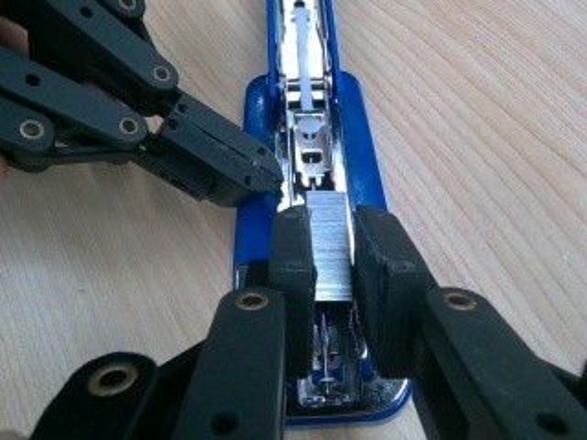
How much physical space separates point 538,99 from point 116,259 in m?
0.19

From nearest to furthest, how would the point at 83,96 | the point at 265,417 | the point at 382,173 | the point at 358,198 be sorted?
the point at 265,417 < the point at 83,96 < the point at 358,198 < the point at 382,173

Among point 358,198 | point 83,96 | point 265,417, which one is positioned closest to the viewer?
point 265,417

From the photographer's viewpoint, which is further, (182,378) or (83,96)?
(83,96)

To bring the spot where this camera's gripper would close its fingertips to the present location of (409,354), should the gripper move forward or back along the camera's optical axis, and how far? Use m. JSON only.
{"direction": "back", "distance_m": 0.038}

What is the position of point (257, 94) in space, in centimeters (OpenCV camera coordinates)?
(-1.5, -5.1, 16.3)

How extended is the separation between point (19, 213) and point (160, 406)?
13.8 cm

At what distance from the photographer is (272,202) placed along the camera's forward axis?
12.9 cm

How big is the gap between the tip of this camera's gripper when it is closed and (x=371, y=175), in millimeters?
47

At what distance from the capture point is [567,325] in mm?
137

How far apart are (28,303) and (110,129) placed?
83 mm

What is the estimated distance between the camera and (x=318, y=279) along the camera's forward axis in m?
0.09

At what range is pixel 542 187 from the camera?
157 millimetres

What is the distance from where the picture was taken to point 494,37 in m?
0.19

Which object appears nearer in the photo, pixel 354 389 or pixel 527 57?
pixel 354 389

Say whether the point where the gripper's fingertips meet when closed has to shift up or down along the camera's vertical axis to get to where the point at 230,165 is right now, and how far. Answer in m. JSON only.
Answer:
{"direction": "up", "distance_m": 0.022}

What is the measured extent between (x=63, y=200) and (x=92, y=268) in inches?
1.29

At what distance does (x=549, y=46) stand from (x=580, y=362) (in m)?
0.14

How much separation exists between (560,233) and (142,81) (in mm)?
156

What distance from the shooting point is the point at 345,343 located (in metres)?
0.10

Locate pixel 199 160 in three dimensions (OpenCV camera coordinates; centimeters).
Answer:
(-2.7, -1.7, 11.5)

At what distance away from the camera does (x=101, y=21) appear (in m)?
0.11

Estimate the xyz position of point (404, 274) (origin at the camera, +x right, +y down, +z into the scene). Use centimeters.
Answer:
(2.0, 1.0, 7.1)

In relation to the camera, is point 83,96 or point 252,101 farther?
point 252,101

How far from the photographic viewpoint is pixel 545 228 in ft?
0.49

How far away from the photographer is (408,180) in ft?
0.52

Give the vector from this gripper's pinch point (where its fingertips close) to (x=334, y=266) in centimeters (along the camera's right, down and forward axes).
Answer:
(-0.1, 0.4, -1.9)
